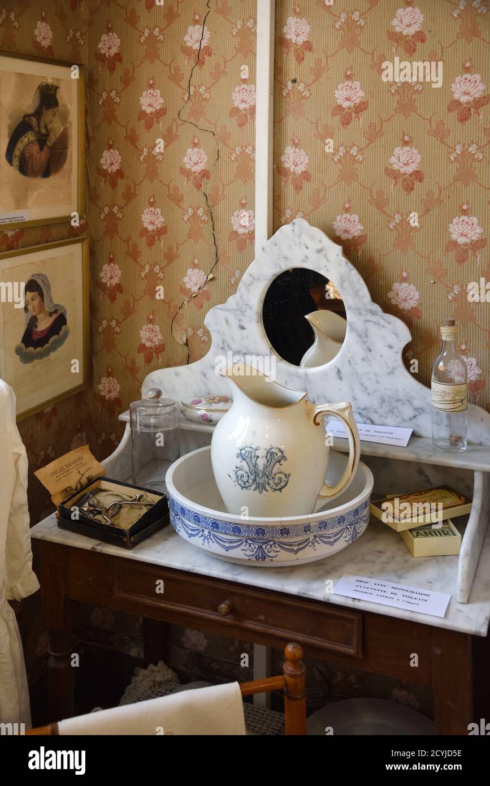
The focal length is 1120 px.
nearer to lens (the glass jar with lid at 154,439 / the white label card at 393,594): white label card
which farther the clear glass bottle at 449,393 vs the white towel at 169,715: clear glass bottle
less depth (the point at 168,377 vs the black box with lid at 111,530): black box with lid at 111,530
depth of the white ceramic pitcher at 276,447 (m): 1.97
straight-line distance the clear glass bottle at 449,393 to the white label card at 393,594 (m): 0.41
